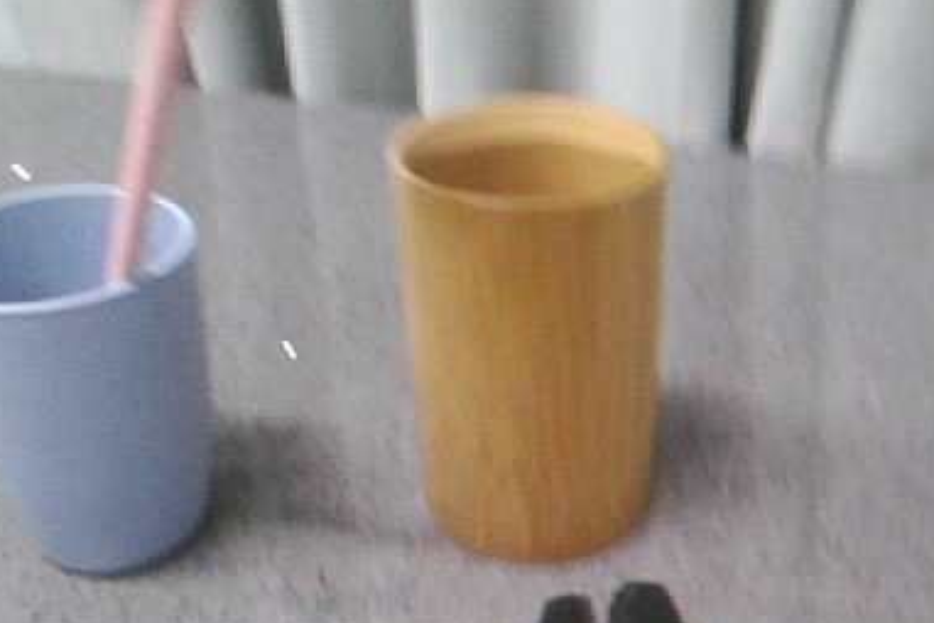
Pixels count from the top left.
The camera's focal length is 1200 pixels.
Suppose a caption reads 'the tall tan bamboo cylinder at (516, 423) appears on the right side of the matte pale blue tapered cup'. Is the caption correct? yes
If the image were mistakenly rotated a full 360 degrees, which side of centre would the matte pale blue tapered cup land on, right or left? left
